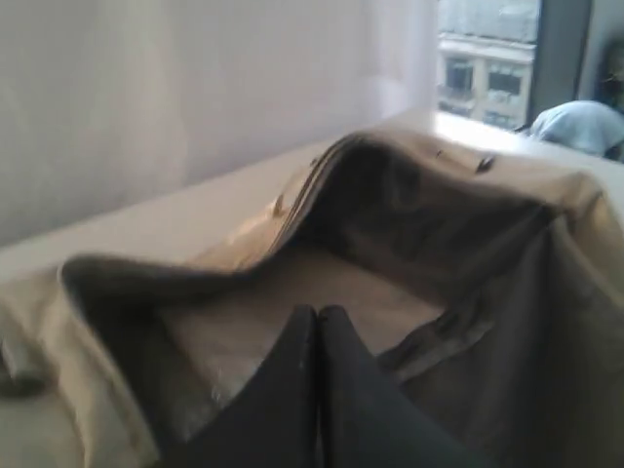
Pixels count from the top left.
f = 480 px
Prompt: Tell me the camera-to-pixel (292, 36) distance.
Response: 82.6 centimeters

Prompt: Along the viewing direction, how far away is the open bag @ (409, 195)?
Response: 44.2 centimeters

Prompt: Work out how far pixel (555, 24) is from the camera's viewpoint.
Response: 211.1 centimeters

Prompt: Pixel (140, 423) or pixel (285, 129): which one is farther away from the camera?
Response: Pixel (285, 129)

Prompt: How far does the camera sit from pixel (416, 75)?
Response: 106.1 centimeters

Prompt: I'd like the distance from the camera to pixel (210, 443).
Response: 6.4 centimeters

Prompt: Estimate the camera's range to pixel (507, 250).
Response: 36.8 centimeters

